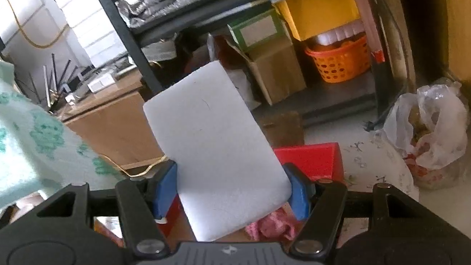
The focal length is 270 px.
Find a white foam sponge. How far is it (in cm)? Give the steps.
Position in the image: (217, 153)
Opposite edges: (176, 83), (250, 223)
Apparent size = √((250 - 176)² + (223 - 83)²) = 158 px
Physical size ≈ 7.7 cm
Distance from the camera = focal length · physical size / apparent size = 270 · 7.7 / 158 = 13.2 cm
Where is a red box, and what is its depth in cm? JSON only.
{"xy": [314, 157], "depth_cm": 34.9}
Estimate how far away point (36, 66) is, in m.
1.067
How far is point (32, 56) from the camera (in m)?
1.047
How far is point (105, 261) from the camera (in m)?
0.047
